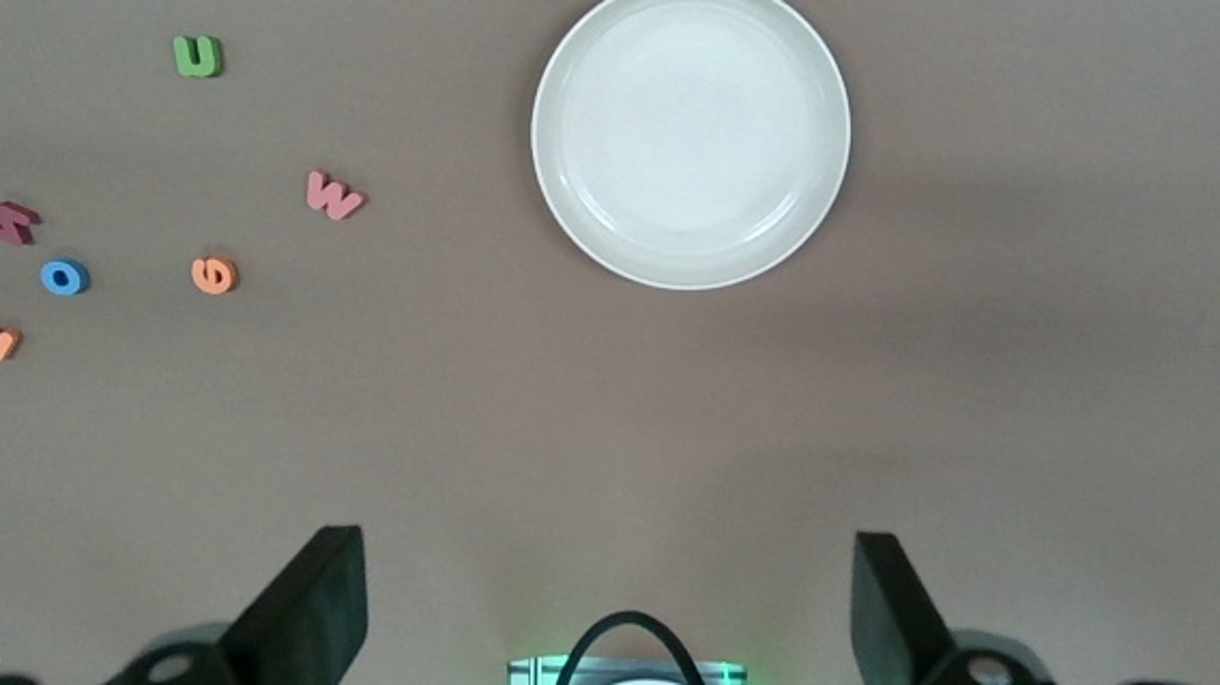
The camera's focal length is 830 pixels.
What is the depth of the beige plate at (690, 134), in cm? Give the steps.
Actual size ≈ 19.8 cm
Opposite edges: (531, 133), (849, 133)
Apparent size = 849 - 531 = 318 px
Depth = focal length × actual size / apparent size = 830 × 19.8 / 318 = 51.7 cm
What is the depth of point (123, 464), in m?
0.607
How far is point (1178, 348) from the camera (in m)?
0.599
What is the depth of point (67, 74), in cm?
51.5
